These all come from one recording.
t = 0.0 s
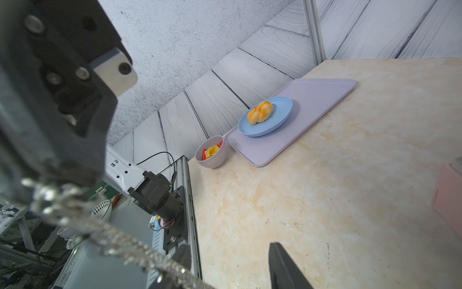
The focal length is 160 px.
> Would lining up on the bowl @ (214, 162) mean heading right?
no
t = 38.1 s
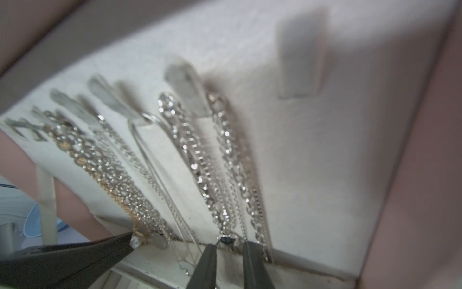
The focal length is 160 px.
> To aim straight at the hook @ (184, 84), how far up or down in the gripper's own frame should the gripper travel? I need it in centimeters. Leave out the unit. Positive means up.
8.3
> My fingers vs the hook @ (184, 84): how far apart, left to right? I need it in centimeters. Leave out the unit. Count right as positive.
-1.4
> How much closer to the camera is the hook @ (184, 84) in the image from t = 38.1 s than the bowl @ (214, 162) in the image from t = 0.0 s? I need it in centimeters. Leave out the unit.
46.0
